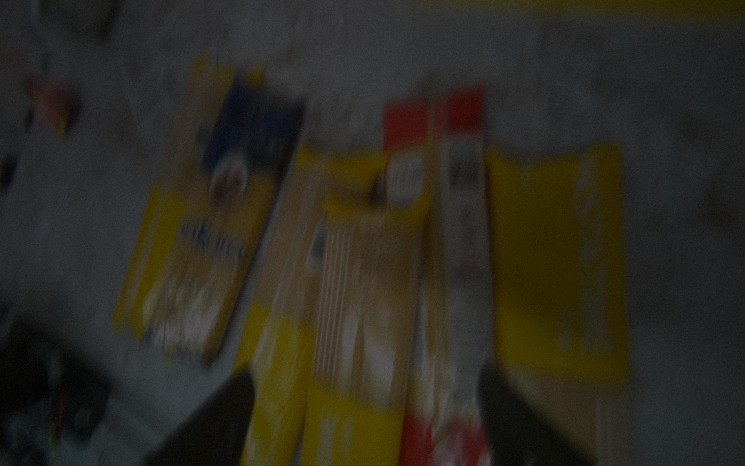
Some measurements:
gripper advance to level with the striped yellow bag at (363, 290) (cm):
10
